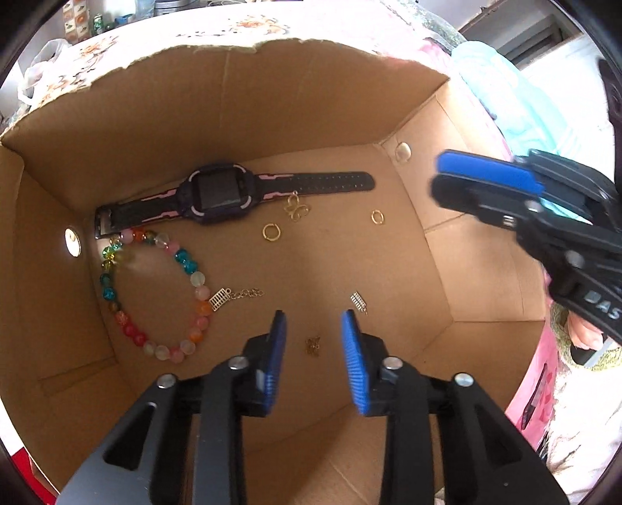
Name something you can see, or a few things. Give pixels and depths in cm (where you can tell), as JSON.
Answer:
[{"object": "gold butterfly charm", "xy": [296, 208], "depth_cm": 18.9}, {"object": "cardboard box", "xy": [459, 272], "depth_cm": 21.3}, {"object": "chain charm", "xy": [233, 297]}, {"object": "small gold charm", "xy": [313, 346], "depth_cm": 17.5}, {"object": "black watch", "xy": [218, 192], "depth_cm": 15.5}, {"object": "coloured bead bracelet", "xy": [156, 291]}]

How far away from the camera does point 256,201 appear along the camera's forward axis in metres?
0.169

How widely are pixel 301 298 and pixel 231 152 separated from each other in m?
0.122

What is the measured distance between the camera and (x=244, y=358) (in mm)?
78

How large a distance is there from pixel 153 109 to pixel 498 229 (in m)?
0.260

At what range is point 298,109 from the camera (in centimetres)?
14.0

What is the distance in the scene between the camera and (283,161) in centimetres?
18.9

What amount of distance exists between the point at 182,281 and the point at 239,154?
0.102m

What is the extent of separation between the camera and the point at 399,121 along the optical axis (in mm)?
195

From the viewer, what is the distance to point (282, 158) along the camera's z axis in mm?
188

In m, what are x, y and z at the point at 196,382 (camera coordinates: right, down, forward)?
(-0.041, 0.043, 0.070)

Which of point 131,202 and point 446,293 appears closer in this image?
point 131,202

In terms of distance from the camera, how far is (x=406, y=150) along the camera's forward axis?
21.5cm

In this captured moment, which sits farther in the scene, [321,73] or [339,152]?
[339,152]

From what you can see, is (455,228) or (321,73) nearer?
(321,73)

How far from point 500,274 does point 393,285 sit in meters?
0.106

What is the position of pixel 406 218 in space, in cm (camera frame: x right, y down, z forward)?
(9.8, -4.5, 23.0)

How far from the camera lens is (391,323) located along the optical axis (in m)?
0.204
